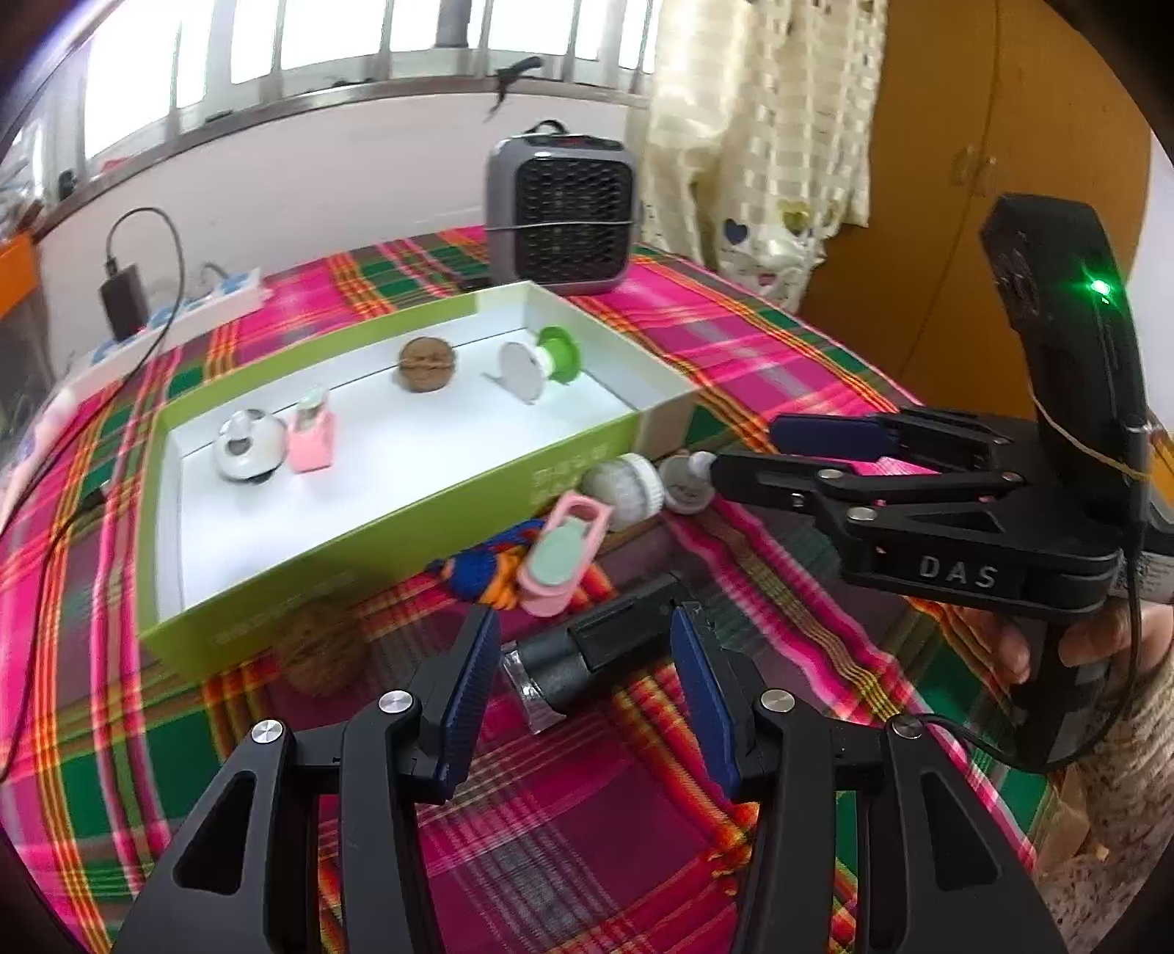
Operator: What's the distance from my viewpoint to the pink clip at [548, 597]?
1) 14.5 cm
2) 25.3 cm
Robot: 1) 14.5 cm
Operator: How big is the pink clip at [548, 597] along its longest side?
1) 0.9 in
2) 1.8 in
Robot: 2) 1.8 in
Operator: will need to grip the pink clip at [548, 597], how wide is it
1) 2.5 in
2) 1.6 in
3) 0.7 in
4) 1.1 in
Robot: 3) 0.7 in
